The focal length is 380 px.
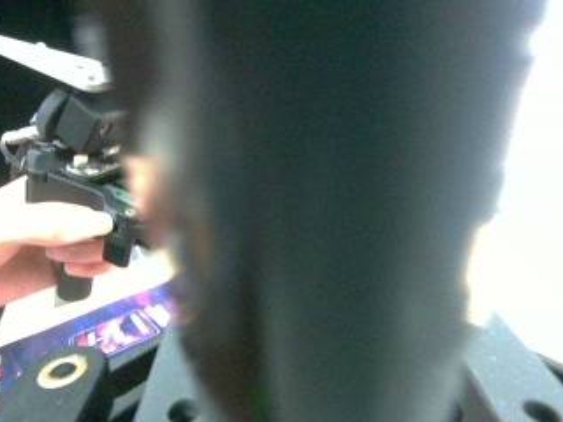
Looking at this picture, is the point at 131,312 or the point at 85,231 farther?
the point at 131,312

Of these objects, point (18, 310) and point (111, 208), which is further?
point (18, 310)

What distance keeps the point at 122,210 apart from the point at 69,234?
0.030 meters

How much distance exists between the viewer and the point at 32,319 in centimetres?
37.7

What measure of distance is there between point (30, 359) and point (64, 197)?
179 millimetres

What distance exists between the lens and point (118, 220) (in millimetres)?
202

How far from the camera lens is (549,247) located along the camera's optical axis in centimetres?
42.8

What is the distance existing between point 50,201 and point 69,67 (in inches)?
2.95

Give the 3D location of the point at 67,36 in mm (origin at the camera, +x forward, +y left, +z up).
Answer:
(1026, 583, 477)

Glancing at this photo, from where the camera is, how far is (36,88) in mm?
1033

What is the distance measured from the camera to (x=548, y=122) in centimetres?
138.5

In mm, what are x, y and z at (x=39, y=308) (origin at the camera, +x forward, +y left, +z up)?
(392, 252, -102)

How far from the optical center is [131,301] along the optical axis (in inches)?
13.93

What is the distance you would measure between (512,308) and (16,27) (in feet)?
3.975

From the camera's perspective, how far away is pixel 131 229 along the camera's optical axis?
7.95 inches

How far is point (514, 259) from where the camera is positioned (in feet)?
1.354

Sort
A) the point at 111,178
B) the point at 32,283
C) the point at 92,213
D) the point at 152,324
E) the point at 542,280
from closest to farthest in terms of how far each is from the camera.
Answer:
the point at 92,213
the point at 111,178
the point at 32,283
the point at 152,324
the point at 542,280

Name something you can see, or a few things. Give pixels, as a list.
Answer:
- magazine (328, 196)
